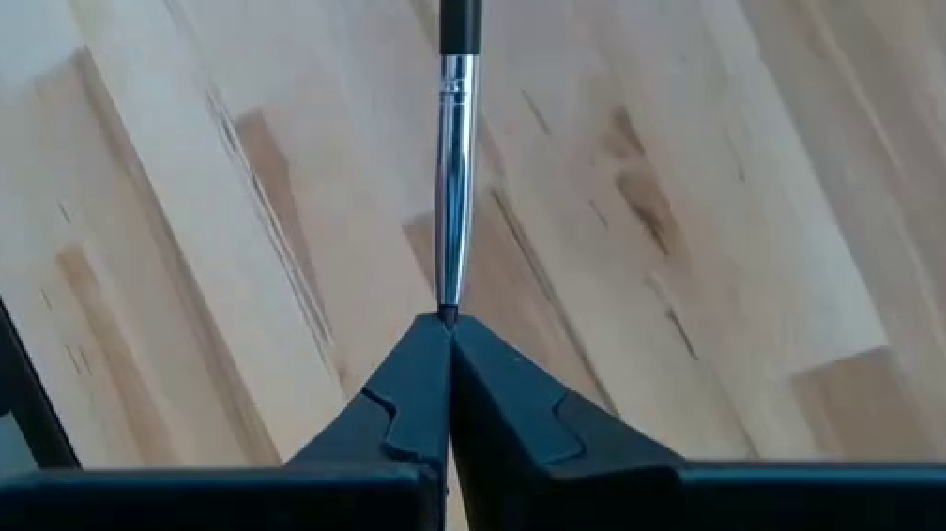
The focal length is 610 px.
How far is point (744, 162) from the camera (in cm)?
20.0
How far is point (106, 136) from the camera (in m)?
0.25
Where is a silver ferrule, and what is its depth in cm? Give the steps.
Pixel: (462, 66)
Edges: (450, 305), (460, 55)
Span in pixels = √((460 − 450)² + (305 − 55)²) = 250 px
Actual span ≈ 4.1 cm
Distance from the camera = focal length × actual span ÷ span in pixels = 610 × 4.1 ÷ 250 = 10.0 cm
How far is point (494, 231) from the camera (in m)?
0.22
